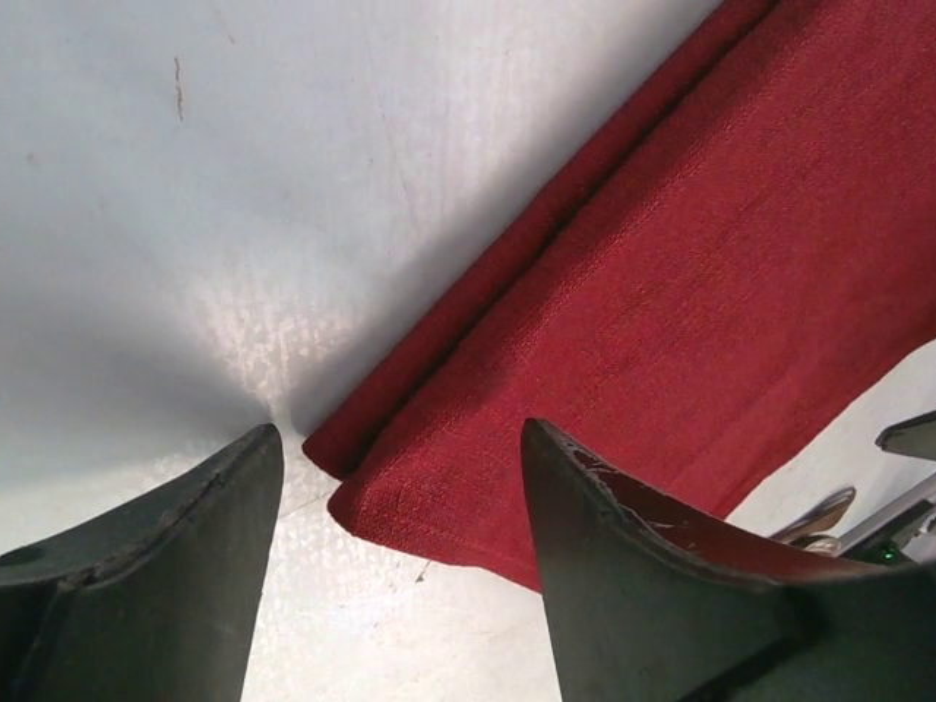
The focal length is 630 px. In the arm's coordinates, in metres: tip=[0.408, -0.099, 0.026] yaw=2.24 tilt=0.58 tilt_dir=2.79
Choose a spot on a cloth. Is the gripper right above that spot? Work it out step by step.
Cloth: at (734, 262)
Spot straight below the gripper: (376, 409)
Offset right in the picture ≈ 0.134 m
Offset up in the picture ≈ 0.008 m
Picture right, in the arm's axes = (cos(yaw), sin(yaw)) = (cos(2.24), sin(2.24)) = (-0.620, 0.784)
Picture up, in the arm's axes = (-sin(yaw), cos(yaw)) = (-0.784, -0.620)
Move = offset right · picture right + offset up · picture up = 0.134 · (-0.620, 0.784) + 0.008 · (-0.784, -0.620) = (-0.089, 0.100) m
New position = tip + move = (0.408, -0.099) + (-0.089, 0.100) = (0.319, 0.001) m
Length of the move = √((-0.089)² + 0.100²) = 0.134 m
Lined up (within 0.02 m)? 0.134 ≥ 0.02, so no
